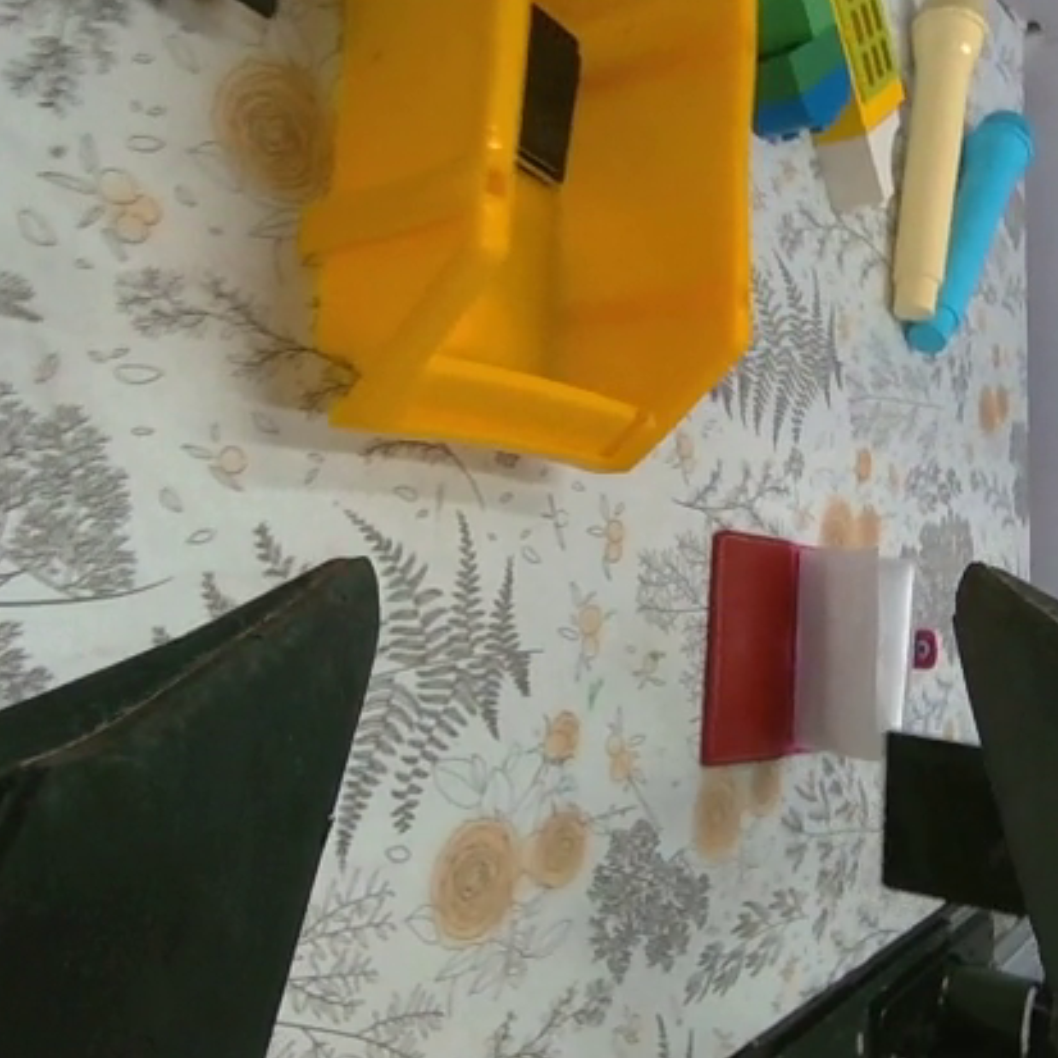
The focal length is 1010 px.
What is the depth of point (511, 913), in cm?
33.9
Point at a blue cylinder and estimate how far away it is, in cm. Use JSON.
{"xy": [995, 157], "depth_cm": 71.5}
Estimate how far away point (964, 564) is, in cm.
72.2
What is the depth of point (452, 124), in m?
0.25
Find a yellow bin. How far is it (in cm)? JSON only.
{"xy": [511, 311], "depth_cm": 34.7}
